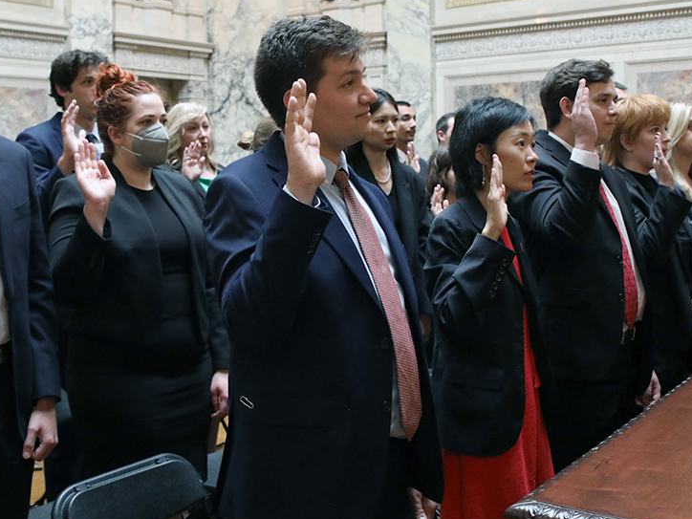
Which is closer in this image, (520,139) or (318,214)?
(318,214)

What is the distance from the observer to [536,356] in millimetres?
2785

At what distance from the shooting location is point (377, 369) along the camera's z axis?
187 centimetres

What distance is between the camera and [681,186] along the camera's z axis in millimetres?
3767

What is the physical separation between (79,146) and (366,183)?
883mm

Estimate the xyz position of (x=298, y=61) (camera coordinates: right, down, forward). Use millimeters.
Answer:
(-103, -428, 1864)

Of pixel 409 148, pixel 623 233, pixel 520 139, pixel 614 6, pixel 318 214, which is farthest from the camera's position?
pixel 614 6

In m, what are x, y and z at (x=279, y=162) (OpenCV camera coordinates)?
(-0.15, -0.22, 1.92)

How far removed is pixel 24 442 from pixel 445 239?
1.37 metres

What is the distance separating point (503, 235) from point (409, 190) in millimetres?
1711

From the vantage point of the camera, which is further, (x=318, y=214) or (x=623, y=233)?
(x=623, y=233)

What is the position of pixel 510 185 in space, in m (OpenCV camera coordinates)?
(0.53, -0.24, 2.83)

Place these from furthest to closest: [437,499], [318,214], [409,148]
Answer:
[409,148]
[437,499]
[318,214]

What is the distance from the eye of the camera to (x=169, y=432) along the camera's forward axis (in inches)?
110

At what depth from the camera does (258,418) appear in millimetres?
1826

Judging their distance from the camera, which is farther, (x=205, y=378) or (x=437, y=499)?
(x=205, y=378)

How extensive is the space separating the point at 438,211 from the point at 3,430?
5.63ft

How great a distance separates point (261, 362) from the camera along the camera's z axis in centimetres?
184

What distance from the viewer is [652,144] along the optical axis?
368cm

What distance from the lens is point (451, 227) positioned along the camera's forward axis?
274cm

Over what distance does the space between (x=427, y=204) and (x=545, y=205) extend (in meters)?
1.65

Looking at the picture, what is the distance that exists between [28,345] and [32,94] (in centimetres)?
716

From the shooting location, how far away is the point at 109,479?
2.22 m
